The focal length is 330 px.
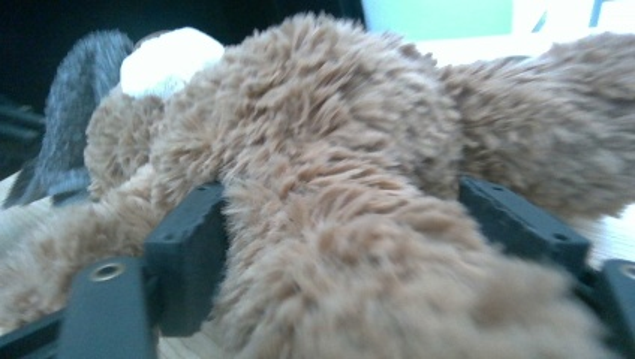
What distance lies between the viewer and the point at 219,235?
7.7cm

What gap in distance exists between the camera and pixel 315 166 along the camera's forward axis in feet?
0.25

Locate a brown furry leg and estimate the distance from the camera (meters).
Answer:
(337, 255), 0.064 meters

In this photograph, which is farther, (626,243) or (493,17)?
(493,17)

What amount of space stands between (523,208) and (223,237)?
0.07 m

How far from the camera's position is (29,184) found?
25.2 centimetres

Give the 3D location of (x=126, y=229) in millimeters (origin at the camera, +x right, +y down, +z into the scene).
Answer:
(-56, 15, 95)

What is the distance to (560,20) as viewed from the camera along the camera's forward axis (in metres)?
1.62

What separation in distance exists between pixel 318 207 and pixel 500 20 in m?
1.90

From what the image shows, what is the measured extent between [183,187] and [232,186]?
0.065ft

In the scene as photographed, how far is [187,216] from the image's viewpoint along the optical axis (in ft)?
0.24

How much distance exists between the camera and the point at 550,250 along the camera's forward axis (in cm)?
6.5

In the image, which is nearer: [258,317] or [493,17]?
[258,317]

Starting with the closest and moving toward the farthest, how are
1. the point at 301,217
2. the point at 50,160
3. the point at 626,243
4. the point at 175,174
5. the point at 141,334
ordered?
the point at 141,334, the point at 301,217, the point at 175,174, the point at 626,243, the point at 50,160

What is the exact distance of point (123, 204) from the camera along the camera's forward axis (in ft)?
0.32

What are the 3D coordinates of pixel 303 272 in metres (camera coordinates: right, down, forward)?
(-0.003, 0.018, 0.063)

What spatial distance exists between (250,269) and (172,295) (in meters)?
0.02

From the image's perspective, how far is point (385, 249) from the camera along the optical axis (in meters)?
0.06
